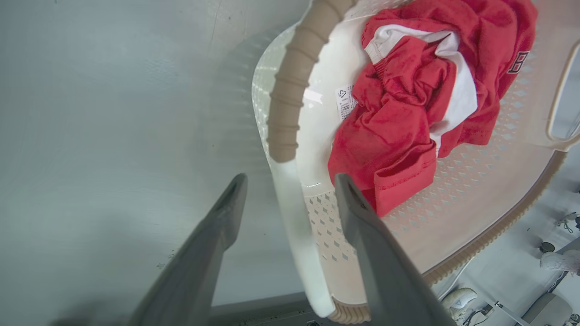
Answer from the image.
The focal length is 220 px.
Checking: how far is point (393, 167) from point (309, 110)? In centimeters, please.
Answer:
approx. 9.8 cm
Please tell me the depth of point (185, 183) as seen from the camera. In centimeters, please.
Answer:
approx. 22.1 cm
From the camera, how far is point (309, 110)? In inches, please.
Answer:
approx. 8.9 in
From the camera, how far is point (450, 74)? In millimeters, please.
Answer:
approx. 181 mm
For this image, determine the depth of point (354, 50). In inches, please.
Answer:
approx. 8.4 in
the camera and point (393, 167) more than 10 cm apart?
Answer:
yes
